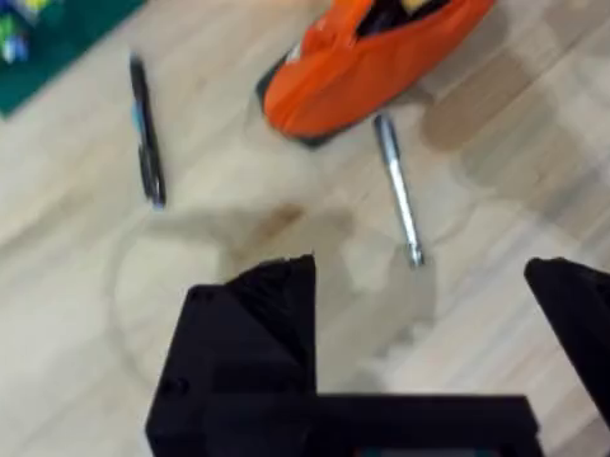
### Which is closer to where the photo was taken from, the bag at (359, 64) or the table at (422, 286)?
The bag.

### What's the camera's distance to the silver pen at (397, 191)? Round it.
16in.

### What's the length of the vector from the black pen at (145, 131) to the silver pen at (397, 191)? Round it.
9in.

